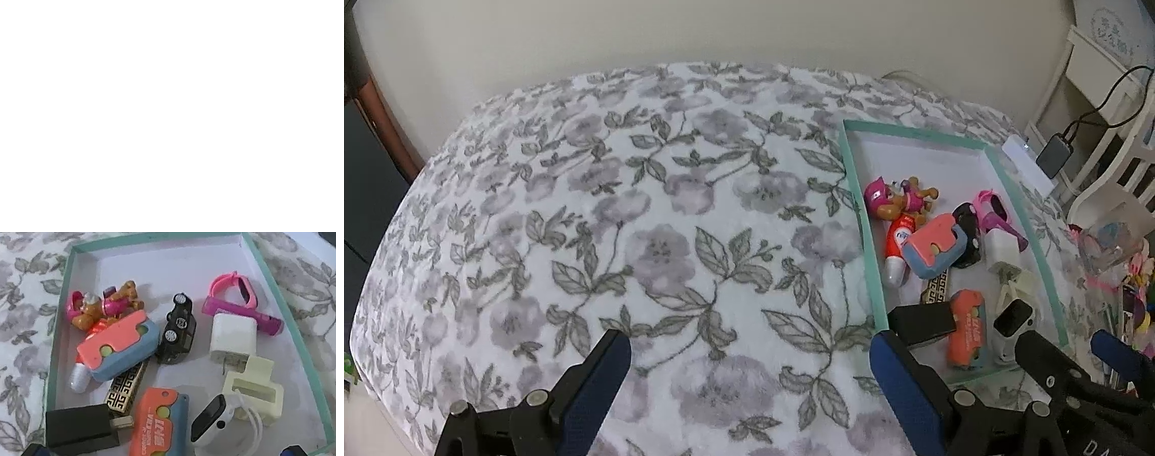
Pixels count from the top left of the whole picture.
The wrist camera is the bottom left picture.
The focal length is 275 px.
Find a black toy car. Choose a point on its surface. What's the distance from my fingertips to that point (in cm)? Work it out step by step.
Where the fingertips would meet: at (164, 441), depth ≈ 12.9 cm
Black toy car: at (180, 328), depth ≈ 24.4 cm
Forward = object depth − fingertip depth = 24.4 − 12.9 = 11.5 cm
Right of the fingertips ≈ 1.5 cm
Down from the fingertips ≈ -6.9 cm
Total distance = √(forward² + right² + down²) = √(11.5² + 1.5² + (-6.9)²) = 13.5 cm
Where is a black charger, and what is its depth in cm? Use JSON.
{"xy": [84, 431], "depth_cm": 19.4}
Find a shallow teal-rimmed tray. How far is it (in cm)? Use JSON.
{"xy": [291, 327], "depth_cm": 24.8}
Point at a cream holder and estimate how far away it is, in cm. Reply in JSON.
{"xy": [256, 393], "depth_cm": 22.0}
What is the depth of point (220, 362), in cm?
25.1
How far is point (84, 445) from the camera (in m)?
0.199
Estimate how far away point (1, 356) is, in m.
0.285
